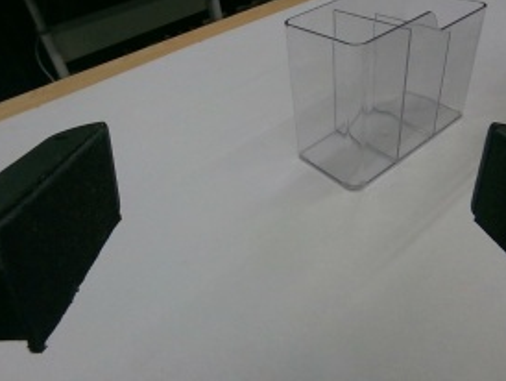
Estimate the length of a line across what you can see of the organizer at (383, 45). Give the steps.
Physical size ≈ 13.4 cm
Opposite edges: (294, 115), (477, 41)
Size in pixels = √((477 - 294)² + (115 - 41)²) = 197 px
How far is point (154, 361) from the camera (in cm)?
19.4
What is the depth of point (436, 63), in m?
0.253
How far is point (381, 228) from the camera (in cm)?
24.0
